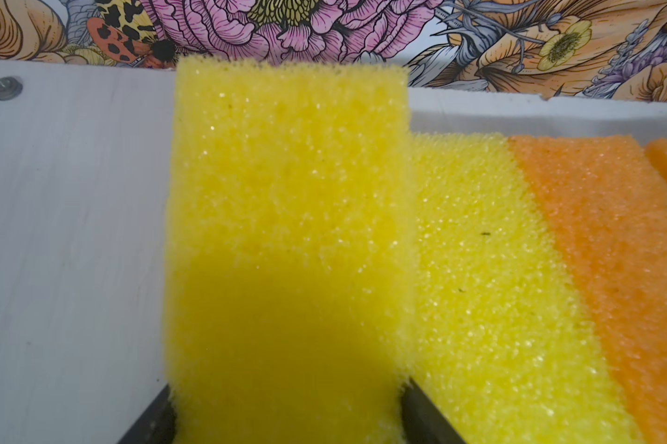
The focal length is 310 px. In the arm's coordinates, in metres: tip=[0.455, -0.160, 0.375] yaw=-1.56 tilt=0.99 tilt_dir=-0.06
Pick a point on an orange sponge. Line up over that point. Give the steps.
Orange sponge: at (615, 225)
Spot straight below the gripper: (284, 395)
Offset right in the picture ~ 0.134 m
Offset up in the picture ~ 0.055 m
Picture right, in the arm's axes = (cos(yaw), sin(yaw)) = (cos(-1.56), sin(-1.56)) = (0.011, -1.000)
Picture up, in the arm's axes = (-sin(yaw), cos(yaw)) = (1.000, 0.011)
Move = offset right * picture right + offset up * picture up = 0.134 * (0.011, -1.000) + 0.055 * (1.000, 0.011) = (0.056, -0.133) m
New position = tip + move = (0.455, -0.160) + (0.056, -0.133) = (0.511, -0.293) m
Length of the move = sqrt(0.056**2 + (-0.133)**2) = 0.144 m
Lined up before the move (within 0.02 m)? 0.144 >= 0.02, so no
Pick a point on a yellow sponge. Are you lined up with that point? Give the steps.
Yellow sponge: at (513, 370)
Spot straight below the gripper: (284, 395)
Offset right in the picture ~ 0.068 m
Offset up in the picture ~ 0.005 m
Picture right, in the arm's axes = (cos(yaw), sin(yaw)) = (cos(-1.56), sin(-1.56)) = (0.011, -1.000)
Picture up, in the arm's axes = (-sin(yaw), cos(yaw)) = (1.000, 0.011)
Move = offset right * picture right + offset up * picture up = 0.068 * (0.011, -1.000) + 0.005 * (1.000, 0.011) = (0.006, -0.068) m
New position = tip + move = (0.455, -0.160) + (0.006, -0.068) = (0.461, -0.228) m
Length of the move = sqrt(0.006**2 + (-0.068)**2) = 0.068 m
Lined up (within 0.02 m)? 0.068 >= 0.02, so no
